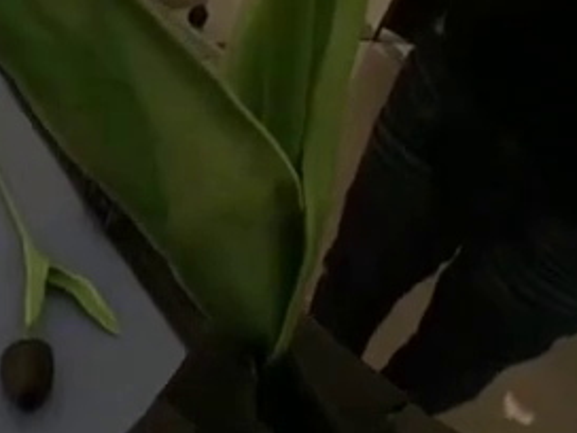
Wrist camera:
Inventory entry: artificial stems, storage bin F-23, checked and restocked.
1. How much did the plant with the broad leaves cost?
I can't tell from a photo.
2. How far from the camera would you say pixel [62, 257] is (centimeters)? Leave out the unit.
52.7
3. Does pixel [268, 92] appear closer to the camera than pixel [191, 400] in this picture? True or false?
false
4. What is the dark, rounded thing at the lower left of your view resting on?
It is resting on a grey surface.
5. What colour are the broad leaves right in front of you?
They are green.
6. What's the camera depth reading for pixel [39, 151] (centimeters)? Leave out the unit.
59.6
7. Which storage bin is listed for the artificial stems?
Bin F-23
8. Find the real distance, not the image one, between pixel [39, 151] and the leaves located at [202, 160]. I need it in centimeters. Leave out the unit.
54.7
